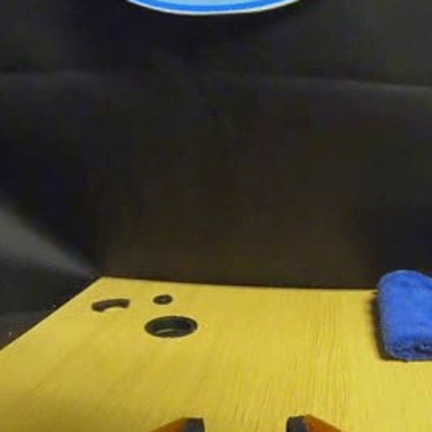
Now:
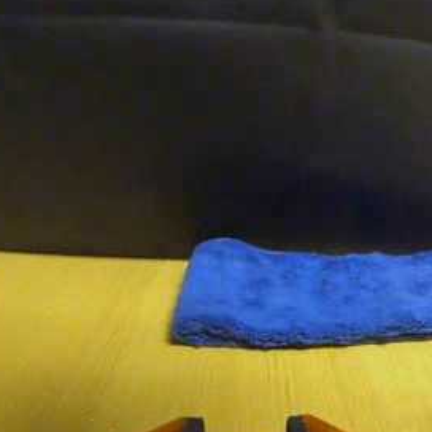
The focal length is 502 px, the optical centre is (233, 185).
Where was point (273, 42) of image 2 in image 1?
out of view
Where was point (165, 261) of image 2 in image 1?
[345, 291]
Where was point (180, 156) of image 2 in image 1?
[379, 199]
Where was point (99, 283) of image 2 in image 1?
[298, 310]
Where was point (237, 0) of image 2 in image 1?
out of view
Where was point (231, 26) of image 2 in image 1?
[429, 88]
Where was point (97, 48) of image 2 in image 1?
[314, 104]
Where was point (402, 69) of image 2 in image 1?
out of view
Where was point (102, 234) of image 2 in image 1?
[299, 266]
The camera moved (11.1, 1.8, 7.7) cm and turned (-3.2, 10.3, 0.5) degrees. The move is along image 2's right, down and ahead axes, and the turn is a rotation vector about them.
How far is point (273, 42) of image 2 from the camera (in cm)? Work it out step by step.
In image 1: out of view, so can't triangulate
Estimated depth ≈ 41.6 cm
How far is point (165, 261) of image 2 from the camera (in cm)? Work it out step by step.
In image 1: (345, 291)
Lens distortion: too large to triangulate
Estimated depth ≈ 53.6 cm
